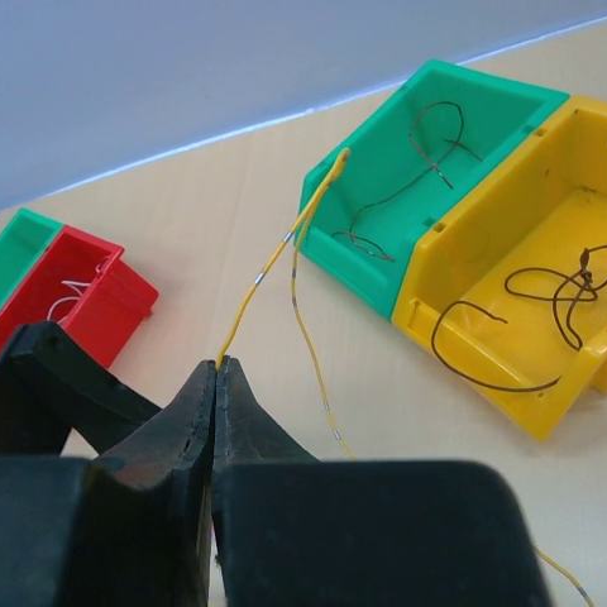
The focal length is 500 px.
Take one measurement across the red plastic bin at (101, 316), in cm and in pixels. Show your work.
True span ~ 13.3 cm
Edge pixels: (25, 275), (121, 348)
Span in pixels = sqrt((121 - 25)**2 + (348 - 275)**2) = 121 px
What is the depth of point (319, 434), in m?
0.36
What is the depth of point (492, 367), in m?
0.29
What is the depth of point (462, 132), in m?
0.42
